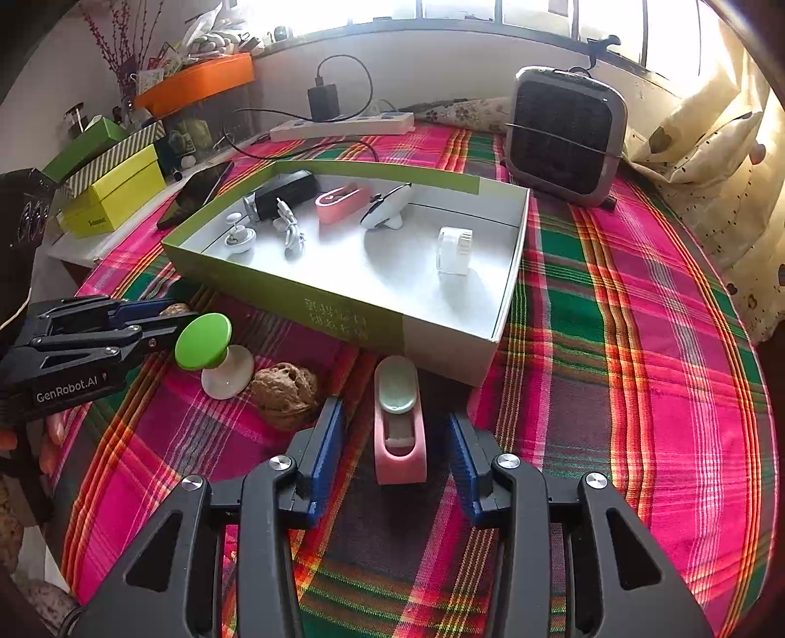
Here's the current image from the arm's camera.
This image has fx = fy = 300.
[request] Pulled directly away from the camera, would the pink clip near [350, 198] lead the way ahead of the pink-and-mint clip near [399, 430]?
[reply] Yes.
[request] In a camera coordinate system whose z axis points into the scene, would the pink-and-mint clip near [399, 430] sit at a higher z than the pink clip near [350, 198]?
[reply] No.
